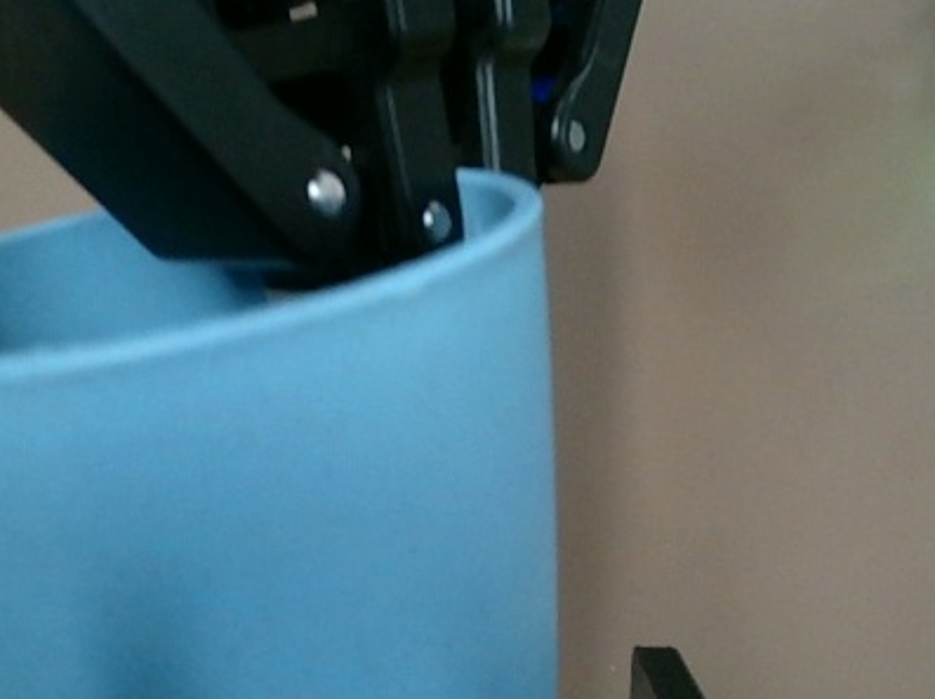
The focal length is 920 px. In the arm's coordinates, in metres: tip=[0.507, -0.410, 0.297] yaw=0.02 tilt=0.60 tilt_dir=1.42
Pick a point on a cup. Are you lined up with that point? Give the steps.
Cup: at (231, 547)
Going straight down, the gripper lands at: (366, 663)
Offset right in the picture ≈ -0.017 m
Offset up in the picture ≈ -0.001 m
Picture right, in the arm's axes = (cos(yaw), sin(yaw)) = (cos(0.02), sin(0.02)) = (1.000, 0.020)
Picture up, in the arm's axes = (-sin(yaw), cos(yaw)) = (-0.020, 1.000)
Move = offset right × picture right + offset up × picture up = -0.017 × (1.000, 0.020) + (-0.001) × (-0.020, 1.000) = (-0.017, -0.001) m
Target = tip + move = (0.507, -0.410) + (-0.017, -0.001) = (0.490, -0.411) m
Length of the move = √((-0.017)² + (-0.001)²) = 0.017 m
Lined up (within 0.02 m)? 0.017 < 0.02, so yes
